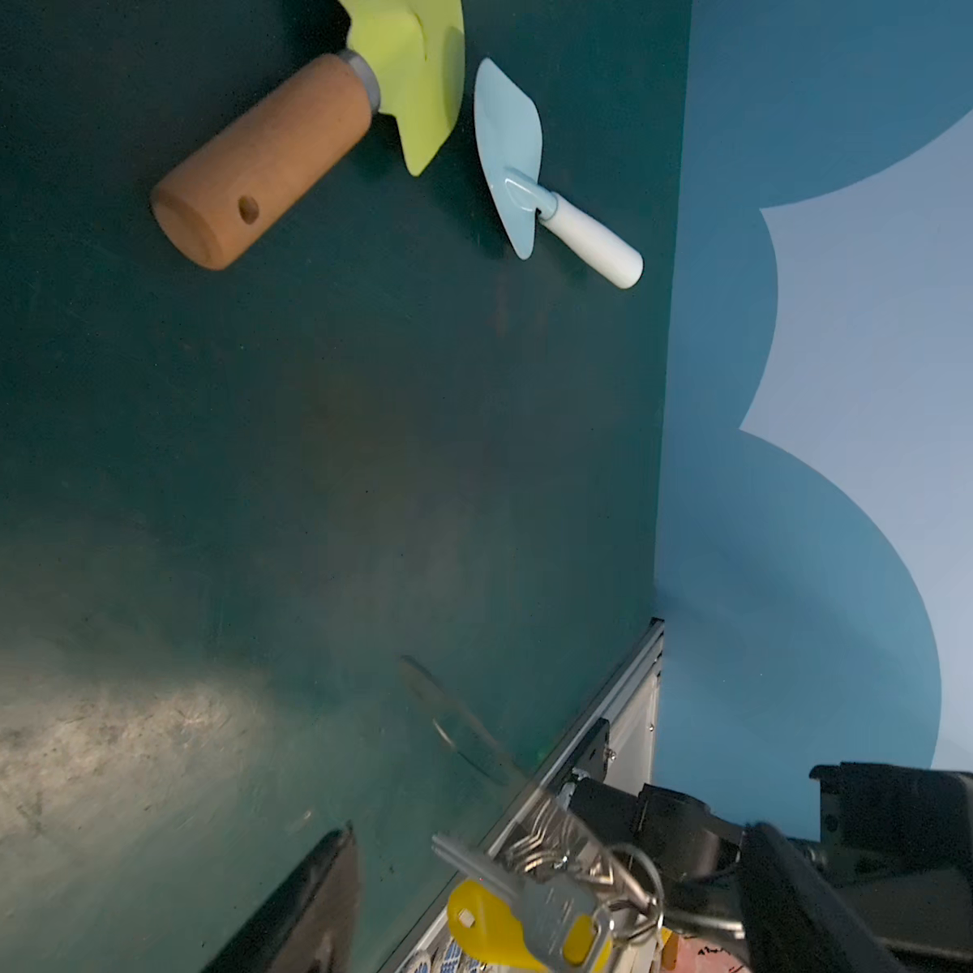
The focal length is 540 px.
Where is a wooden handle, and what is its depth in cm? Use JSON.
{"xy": [223, 197], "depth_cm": 15.0}
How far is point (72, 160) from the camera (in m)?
0.136
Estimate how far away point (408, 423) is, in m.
0.254
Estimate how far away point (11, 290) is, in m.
0.130
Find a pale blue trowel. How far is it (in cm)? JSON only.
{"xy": [509, 139], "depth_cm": 27.3}
